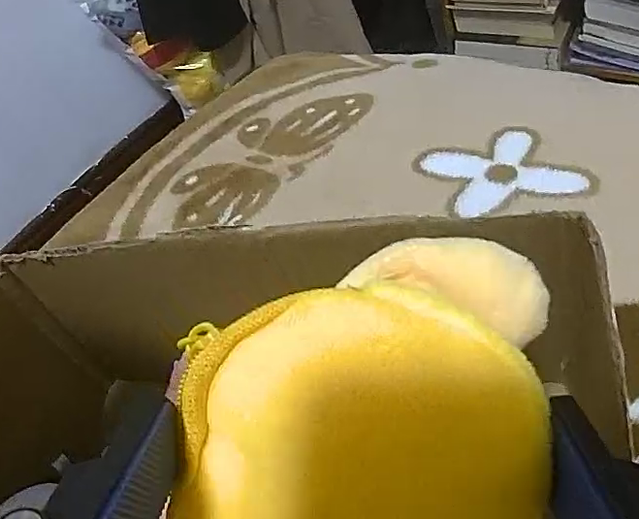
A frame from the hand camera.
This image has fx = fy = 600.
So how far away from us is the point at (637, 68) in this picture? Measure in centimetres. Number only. 91.4
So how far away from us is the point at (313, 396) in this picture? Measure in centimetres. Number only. 10.2
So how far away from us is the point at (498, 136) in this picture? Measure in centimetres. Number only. 39.4
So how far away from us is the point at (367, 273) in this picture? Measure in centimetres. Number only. 12.6
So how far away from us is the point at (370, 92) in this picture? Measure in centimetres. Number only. 48.7
